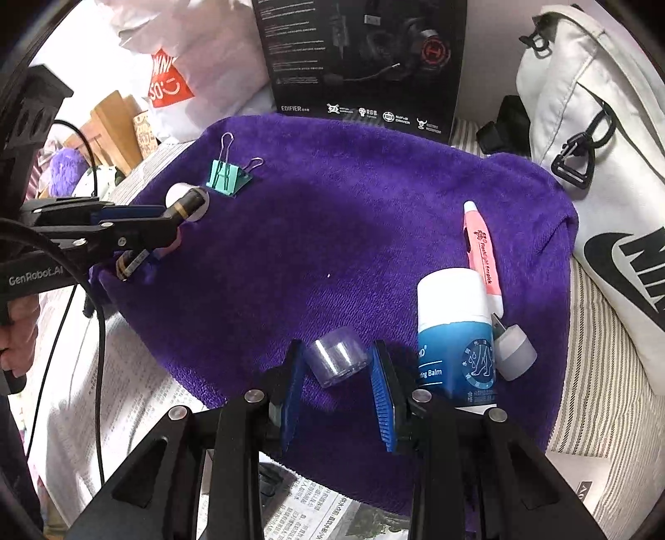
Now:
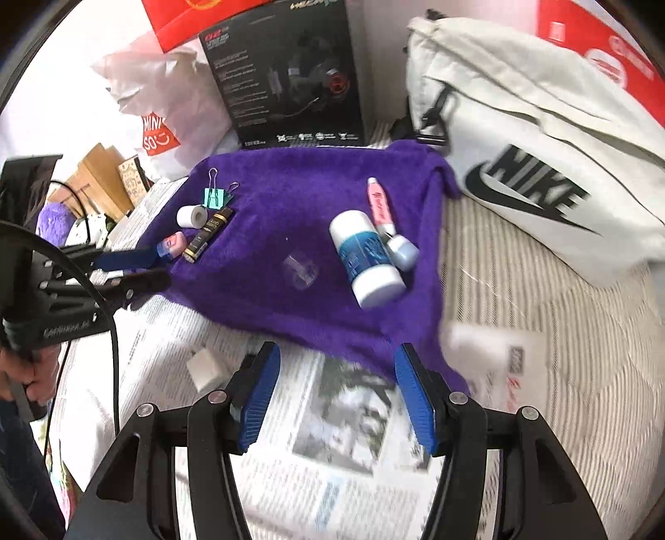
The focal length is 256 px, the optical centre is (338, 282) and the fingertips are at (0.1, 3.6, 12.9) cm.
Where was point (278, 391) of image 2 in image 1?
[287, 516]
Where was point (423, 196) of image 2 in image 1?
[540, 253]
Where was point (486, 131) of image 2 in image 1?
[640, 196]
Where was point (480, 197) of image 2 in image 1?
[596, 270]
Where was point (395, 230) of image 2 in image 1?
[502, 306]
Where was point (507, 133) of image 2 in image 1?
[659, 210]
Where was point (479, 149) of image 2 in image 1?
[622, 214]
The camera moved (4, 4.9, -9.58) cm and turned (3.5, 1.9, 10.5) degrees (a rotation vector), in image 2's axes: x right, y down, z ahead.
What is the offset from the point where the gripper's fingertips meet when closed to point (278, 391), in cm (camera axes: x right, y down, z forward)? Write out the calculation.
Same point in image 1: (287, 516)
Lens distortion: too large to triangulate
Estimated depth ≈ 17.8 cm
Right of the camera ≈ -4.5 cm
Down from the camera ≈ 8.3 cm
Offset = (right, down, depth) - fingertips = (-4.5, 8.3, 17.8) - (0.1, 3.6, 12.9) = (-4.6, 4.7, 4.9) cm
Would closing now pinch that exact spot? no
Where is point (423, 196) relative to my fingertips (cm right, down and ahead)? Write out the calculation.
Same point in image 1: (540, 253)
Lens distortion: too large to triangulate
Estimated depth ≈ 22.9 cm
Right of the camera ≈ 8.3 cm
Down from the camera ≈ -8.3 cm
Offset = (right, down, depth) - fingertips = (8.3, -8.3, 22.9) - (0.1, 3.6, 12.9) = (8.2, -11.9, 10.0) cm
Would closing now pinch that exact spot? no
